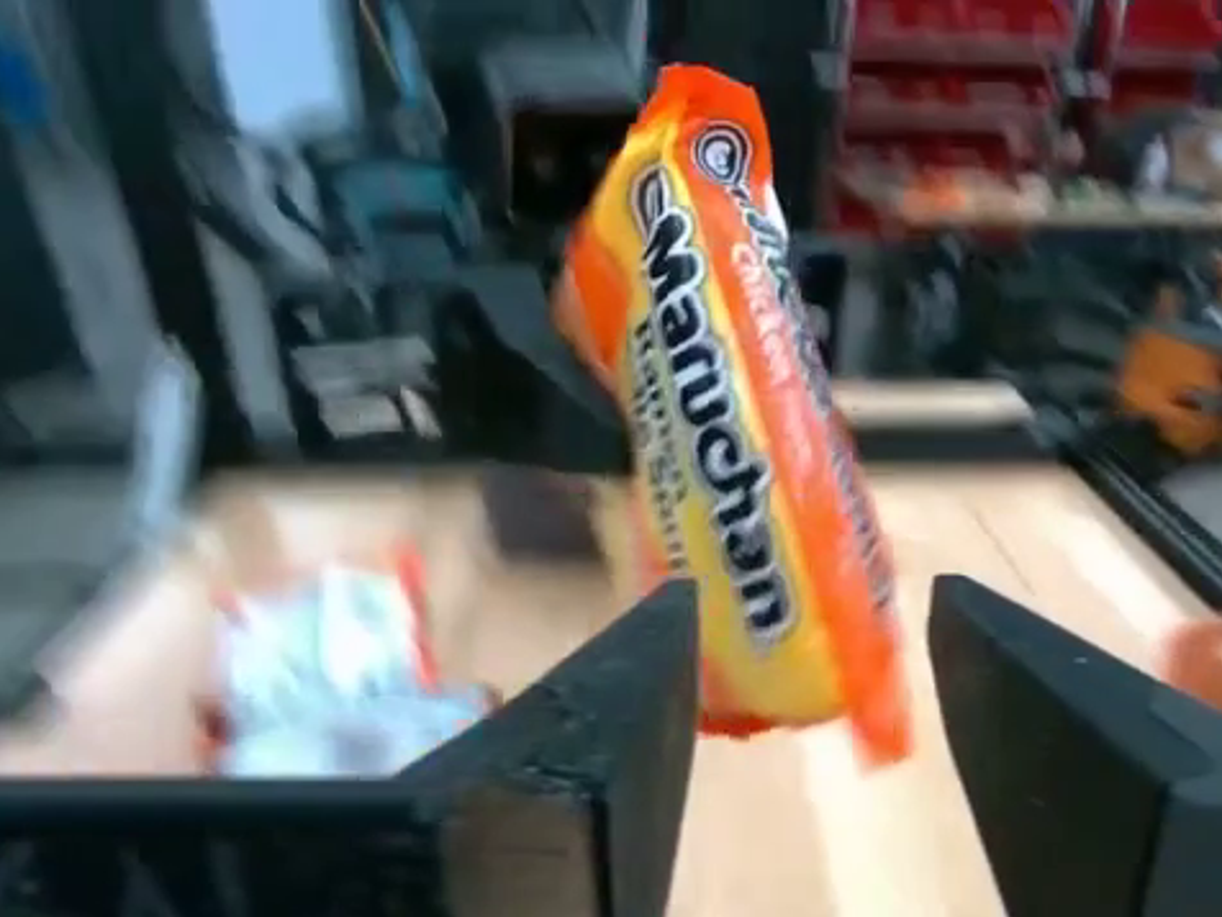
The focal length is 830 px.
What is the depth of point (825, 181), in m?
4.285
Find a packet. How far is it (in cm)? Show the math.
Location: (681, 317)
Opposite edges: (632, 128), (803, 723)
Apparent size = √((803 − 632)² + (723 − 128)²) = 619 px
Physical size ≈ 12.2 cm
Distance from the camera = focal length × physical size / apparent size = 830 × 12.2 / 619 = 16.4 cm
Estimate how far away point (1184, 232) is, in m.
3.138
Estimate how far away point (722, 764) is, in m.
0.417
